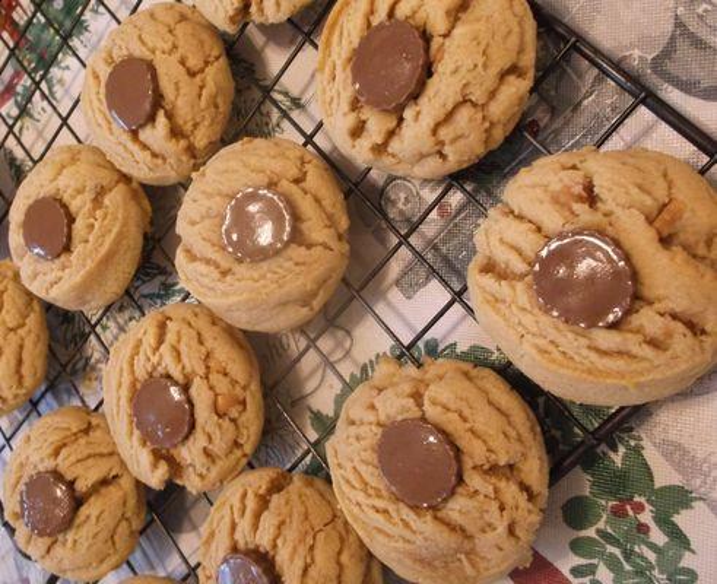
Please determine how far apart pixel (x=362, y=491) and the golden brown cookie at (x=276, y=219) are.
Approx. 3.7in.
How far is the round chocolate disc at (x=584, y=279) from me, looking through this camera?
Approx. 12.4in.
what is distance of the golden brown cookie at (x=276, y=219) to the camera
Approx. 14.6in.
Quick sanity check: pixel (x=611, y=294) more than 20in out from the camera? Reply YES or NO.
NO.
What's the camera depth reading for pixel (x=362, y=491)?
Approx. 13.9in.
Tell me if pixel (x=338, y=60) is beyond 30in from the camera. Reply YES or NO.
NO.
Is pixel (x=507, y=495) at less than 21in from the camera? Reply YES or NO.
YES.
In three-dimensional space, how far apart are pixel (x=338, y=60) and the round chocolate disc at (x=584, y=279)?
Approx. 4.5in.
